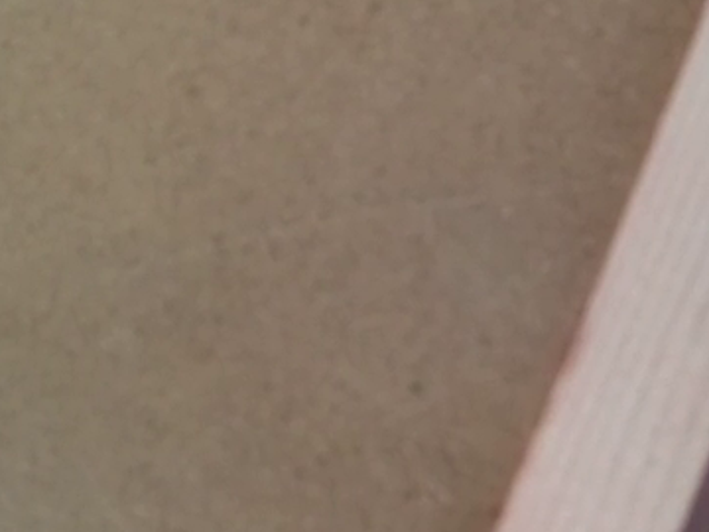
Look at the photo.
Compare the depth of pixel column 383, row 79 and pixel column 658, row 430; which is closer to the camera?

pixel column 658, row 430

Compare the depth of pixel column 682, row 284 and pixel column 71, row 308; which is closer to the camera?

pixel column 682, row 284

Could you estimate how far pixel column 20, row 381 is from the camera (mm)?

122

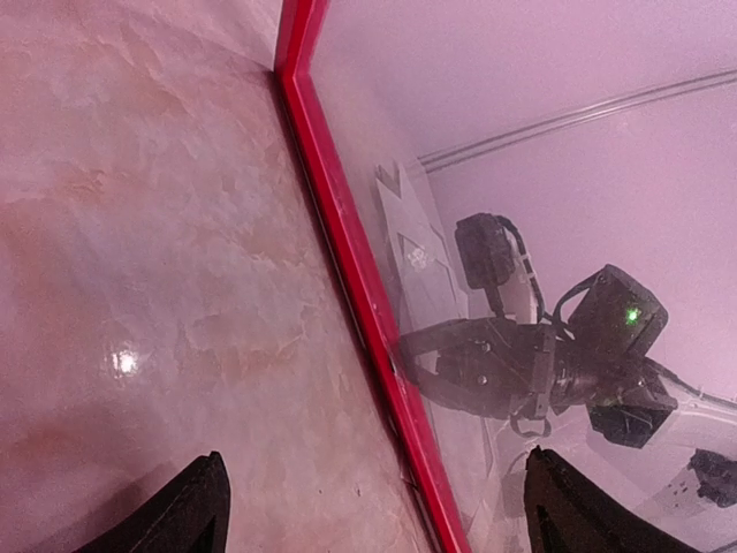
Compare the depth of pixel column 412, row 514 and pixel column 321, row 400; which is closer to the camera?

pixel column 321, row 400

Compare the depth of pixel column 45, row 96 and pixel column 244, row 138; which is closer to the camera?

pixel column 45, row 96

Could you estimate how far pixel column 205, row 421 is from the camera (mm)?

120

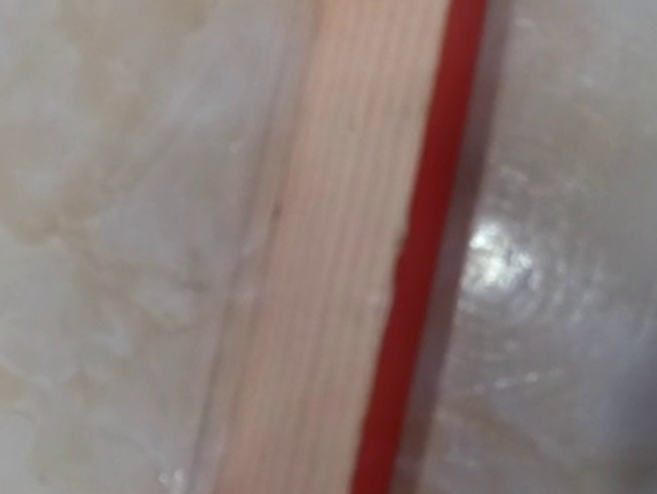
Compare the depth of pixel column 337, row 315 and pixel column 103, row 47; which is closer to the camera?

pixel column 337, row 315

Compare the depth of pixel column 241, row 190 and pixel column 356, row 167; which is closer to the camera?

pixel column 356, row 167

Could you estimate how far pixel column 359, row 98 is from the camera (mm)?

100

